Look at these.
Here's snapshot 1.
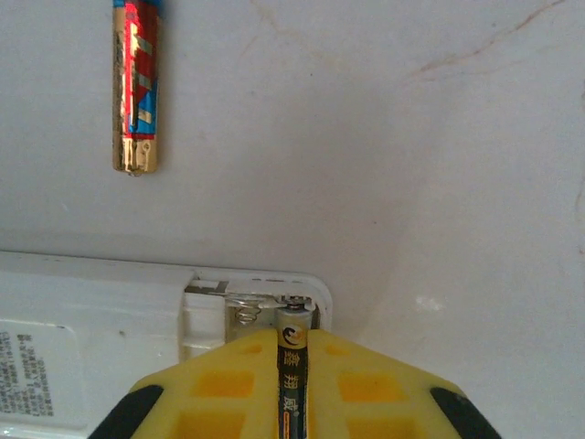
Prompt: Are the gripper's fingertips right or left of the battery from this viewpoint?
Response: right

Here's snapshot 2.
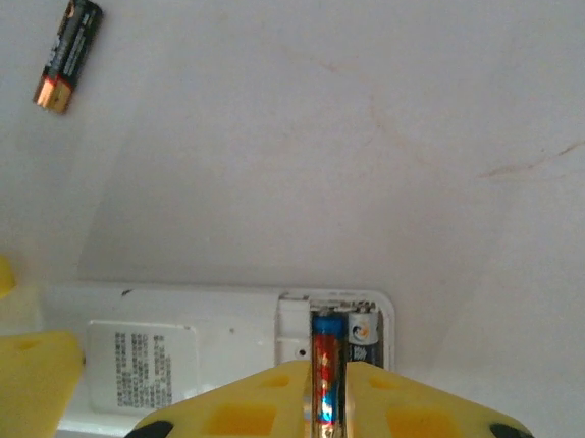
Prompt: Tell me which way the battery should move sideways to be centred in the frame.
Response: right

